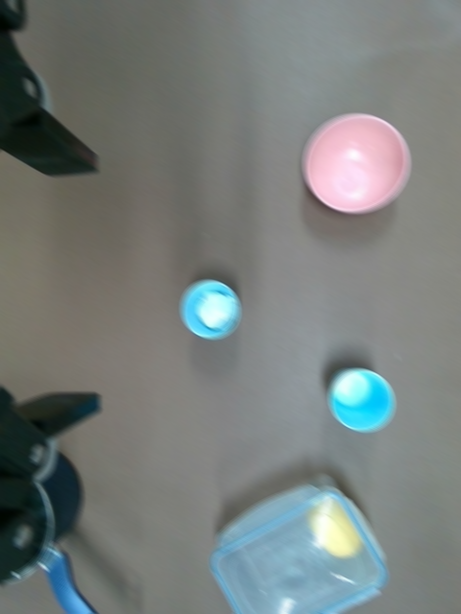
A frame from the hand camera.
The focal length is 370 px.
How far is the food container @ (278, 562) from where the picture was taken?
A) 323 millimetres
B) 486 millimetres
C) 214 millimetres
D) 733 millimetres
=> B)
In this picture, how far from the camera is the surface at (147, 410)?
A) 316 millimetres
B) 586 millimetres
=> B)
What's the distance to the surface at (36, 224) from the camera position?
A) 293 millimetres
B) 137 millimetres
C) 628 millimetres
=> C)
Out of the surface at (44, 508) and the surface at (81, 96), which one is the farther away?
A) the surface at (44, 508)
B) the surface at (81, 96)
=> B)
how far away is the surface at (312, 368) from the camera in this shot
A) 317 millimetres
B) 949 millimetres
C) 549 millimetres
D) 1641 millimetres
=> C)
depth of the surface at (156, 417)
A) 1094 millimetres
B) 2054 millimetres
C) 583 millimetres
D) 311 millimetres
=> C)
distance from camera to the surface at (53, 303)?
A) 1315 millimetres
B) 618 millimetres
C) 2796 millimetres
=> B)
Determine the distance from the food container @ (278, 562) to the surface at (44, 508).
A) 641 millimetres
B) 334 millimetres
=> B)
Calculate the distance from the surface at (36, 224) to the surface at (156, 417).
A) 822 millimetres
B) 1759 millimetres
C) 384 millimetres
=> C)
